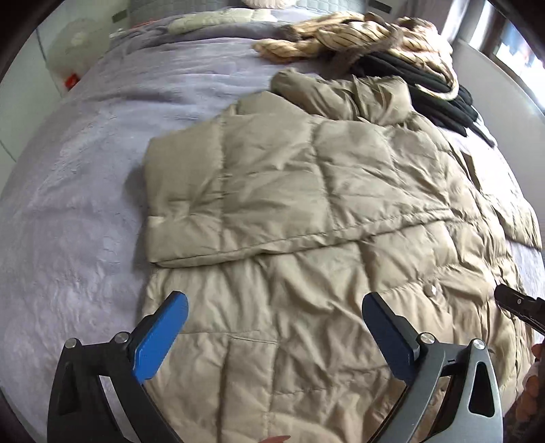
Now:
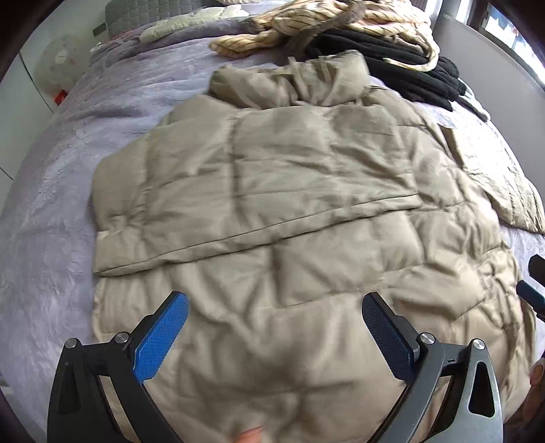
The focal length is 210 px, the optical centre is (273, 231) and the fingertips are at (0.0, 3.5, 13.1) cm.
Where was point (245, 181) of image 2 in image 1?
[338, 182]
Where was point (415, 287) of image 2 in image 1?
[456, 279]
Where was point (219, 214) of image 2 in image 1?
[319, 210]
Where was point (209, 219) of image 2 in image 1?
[311, 213]
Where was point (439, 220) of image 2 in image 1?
[466, 230]
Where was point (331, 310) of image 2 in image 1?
[410, 295]
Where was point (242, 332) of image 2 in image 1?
[350, 317]
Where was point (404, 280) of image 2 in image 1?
[448, 274]
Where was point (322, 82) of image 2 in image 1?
[379, 104]
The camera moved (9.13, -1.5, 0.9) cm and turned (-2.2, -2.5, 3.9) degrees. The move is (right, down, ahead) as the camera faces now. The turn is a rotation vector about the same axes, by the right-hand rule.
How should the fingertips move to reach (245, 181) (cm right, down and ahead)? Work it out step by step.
In image 1: (338, 182)
Lens distortion: small
Without the rotation = (338, 182) rotated by (2.2, 2.5, -3.9) degrees = (345, 168)
Disparity in x = 345 - 245 = 100 px
Pixels from centre = 345 - 273 = 72 px
Depth = (focal length * move right - pixels from centre * move ahead) / disparity = (210 * 9.13 - 72 * 0.9) / 100 = (1917.3 - 64.8) / 100 = 1852.5 / 100 = 18.5 cm
Right of the camera ≈ -2.5 cm
Down from the camera ≈ -4.6 cm
Offset = (right, down, depth) - fingertips = (-2.5, -4.6, 18.5) - (0.0, 3.5, 13.1) = (-2.5, -8.1, 5.4) cm
Is that point where the fingertips would close? no
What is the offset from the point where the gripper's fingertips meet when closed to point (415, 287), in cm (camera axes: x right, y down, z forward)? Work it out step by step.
In image 1: (456, 279)
Lens distortion: too large to triangulate
Depth by eye ≈ 14.7 cm
Right of the camera ≈ 12.3 cm
Down from the camera ≈ 4.8 cm
Offset = (right, down, depth) - fingertips = (12.3, 4.8, 14.7) - (0.0, 3.5, 13.1) = (12.3, 1.3, 1.6) cm
Is that point where the fingertips would close? no
